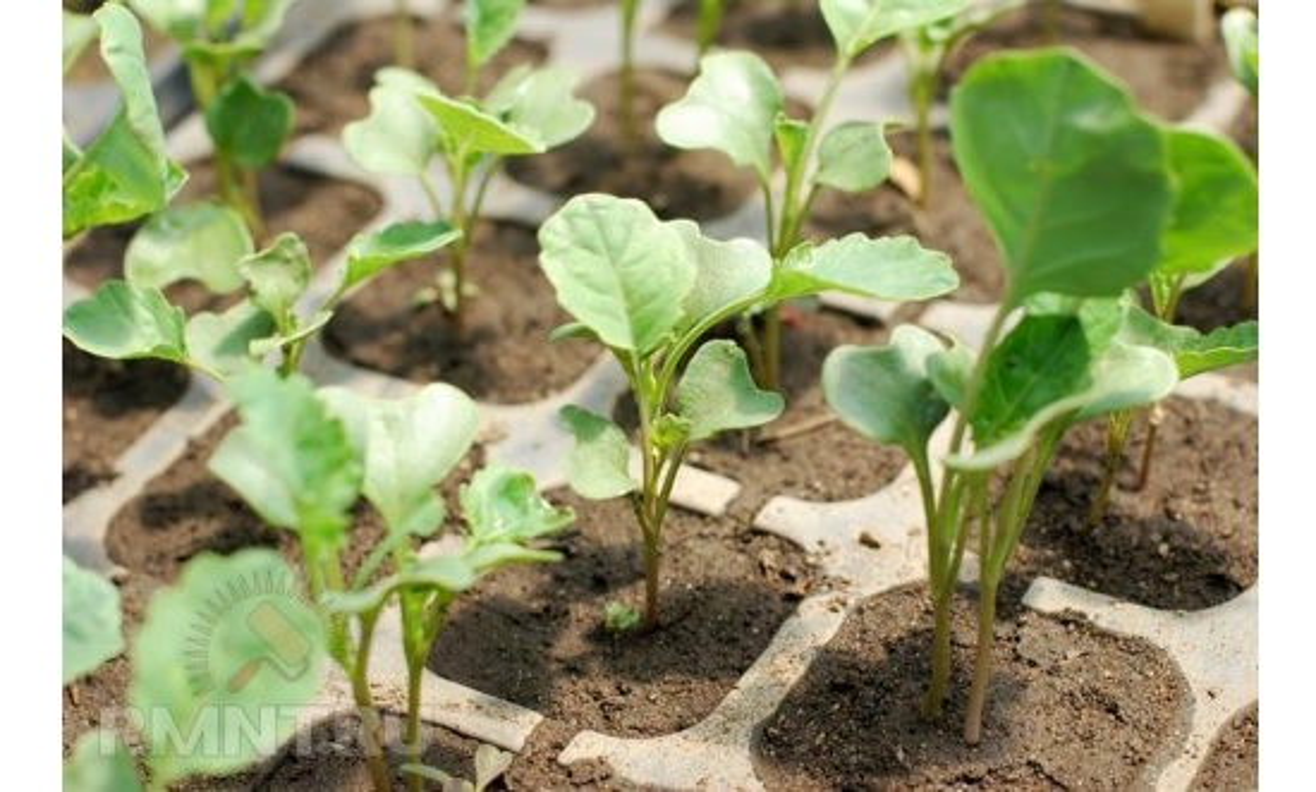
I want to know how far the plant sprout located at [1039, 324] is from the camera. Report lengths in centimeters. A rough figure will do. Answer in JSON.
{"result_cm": 47}
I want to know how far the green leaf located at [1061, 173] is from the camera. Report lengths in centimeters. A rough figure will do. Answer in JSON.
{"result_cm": 43}
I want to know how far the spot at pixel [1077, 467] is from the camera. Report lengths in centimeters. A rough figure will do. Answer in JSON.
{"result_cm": 57}
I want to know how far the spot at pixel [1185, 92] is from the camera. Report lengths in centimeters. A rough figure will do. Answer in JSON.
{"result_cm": 70}
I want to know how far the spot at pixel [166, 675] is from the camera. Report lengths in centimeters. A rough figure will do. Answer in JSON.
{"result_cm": 42}
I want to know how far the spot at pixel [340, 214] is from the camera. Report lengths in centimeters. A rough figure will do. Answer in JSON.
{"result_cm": 66}
